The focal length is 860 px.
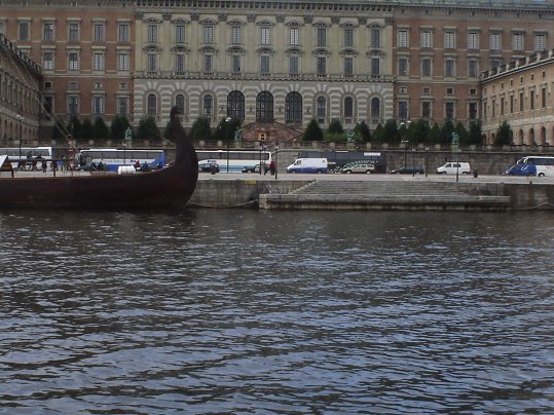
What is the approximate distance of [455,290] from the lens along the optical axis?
19438mm

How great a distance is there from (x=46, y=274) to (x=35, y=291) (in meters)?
2.59

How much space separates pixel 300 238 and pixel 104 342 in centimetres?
1874

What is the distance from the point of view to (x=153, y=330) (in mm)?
14304

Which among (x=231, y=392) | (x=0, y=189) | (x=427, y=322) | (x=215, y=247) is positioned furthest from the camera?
(x=0, y=189)

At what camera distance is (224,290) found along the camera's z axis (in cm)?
1888

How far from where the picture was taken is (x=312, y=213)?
154ft

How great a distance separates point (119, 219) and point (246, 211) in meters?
9.89

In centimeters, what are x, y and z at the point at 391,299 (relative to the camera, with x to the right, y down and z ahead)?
(238, 193, 1807)

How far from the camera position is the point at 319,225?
3840 cm

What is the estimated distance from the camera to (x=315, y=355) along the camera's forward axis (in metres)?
12.8

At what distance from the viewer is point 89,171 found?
57.9 m

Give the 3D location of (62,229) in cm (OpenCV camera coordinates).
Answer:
(-853, 88, 3376)

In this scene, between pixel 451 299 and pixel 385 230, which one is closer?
pixel 451 299

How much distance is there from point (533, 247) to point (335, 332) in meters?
17.1

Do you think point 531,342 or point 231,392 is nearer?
point 231,392

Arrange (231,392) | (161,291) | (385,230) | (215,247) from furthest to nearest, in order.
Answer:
(385,230) → (215,247) → (161,291) → (231,392)

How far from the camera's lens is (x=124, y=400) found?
10287 millimetres

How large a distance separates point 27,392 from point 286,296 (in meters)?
8.41

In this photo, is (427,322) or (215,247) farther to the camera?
(215,247)

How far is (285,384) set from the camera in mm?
11104

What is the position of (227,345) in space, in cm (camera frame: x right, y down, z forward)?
(-77, 214, 1327)

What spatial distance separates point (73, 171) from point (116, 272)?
33.2 m
